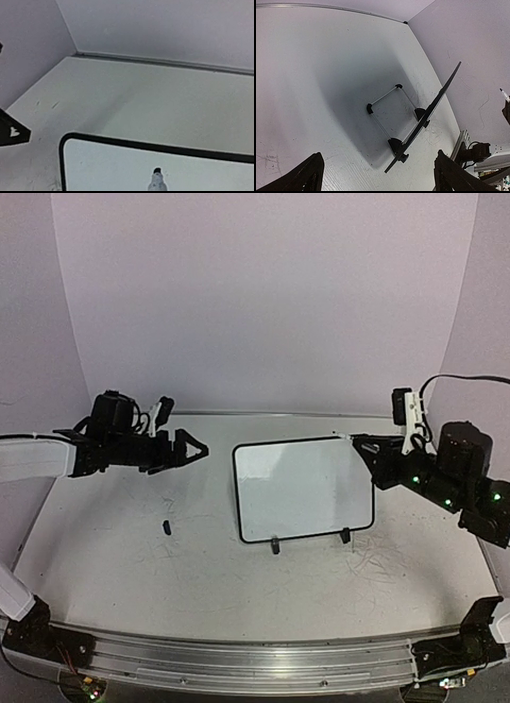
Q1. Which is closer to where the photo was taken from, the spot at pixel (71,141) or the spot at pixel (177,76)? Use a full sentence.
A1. Of the spot at pixel (71,141) and the spot at pixel (177,76), the one in front from the camera's view is the spot at pixel (71,141).

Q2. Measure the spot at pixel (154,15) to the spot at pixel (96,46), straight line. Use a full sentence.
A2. The spot at pixel (96,46) lies at a distance from the spot at pixel (154,15) of about 0.270 m.

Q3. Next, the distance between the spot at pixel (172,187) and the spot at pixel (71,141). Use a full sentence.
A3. In the real scene, the spot at pixel (172,187) and the spot at pixel (71,141) are separated by 0.114 m, point to point.

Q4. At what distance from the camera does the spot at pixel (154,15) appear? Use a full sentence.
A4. The camera sees the spot at pixel (154,15) at a depth of 0.742 m.

